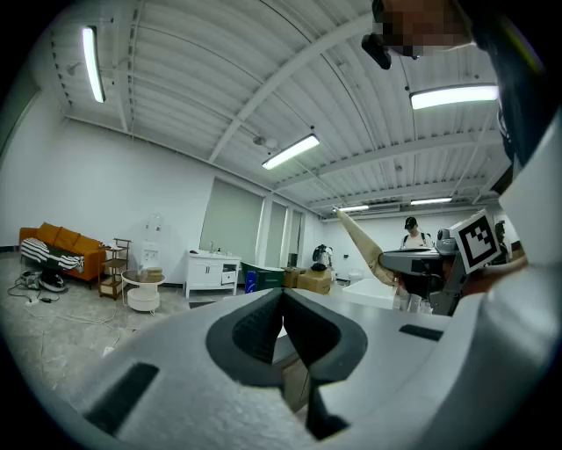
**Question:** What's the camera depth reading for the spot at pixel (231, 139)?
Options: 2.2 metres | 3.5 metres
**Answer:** 2.2 metres

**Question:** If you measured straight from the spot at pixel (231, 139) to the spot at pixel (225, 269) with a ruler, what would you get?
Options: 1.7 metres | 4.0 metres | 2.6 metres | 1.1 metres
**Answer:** 2.6 metres

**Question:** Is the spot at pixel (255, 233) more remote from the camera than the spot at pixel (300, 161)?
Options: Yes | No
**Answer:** Yes

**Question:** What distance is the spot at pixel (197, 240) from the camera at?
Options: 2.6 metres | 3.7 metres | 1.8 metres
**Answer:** 2.6 metres

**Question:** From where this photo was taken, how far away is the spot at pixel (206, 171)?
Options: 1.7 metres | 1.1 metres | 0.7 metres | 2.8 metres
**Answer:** 2.8 metres

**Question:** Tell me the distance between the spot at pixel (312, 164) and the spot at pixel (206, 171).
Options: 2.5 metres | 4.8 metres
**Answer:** 2.5 metres

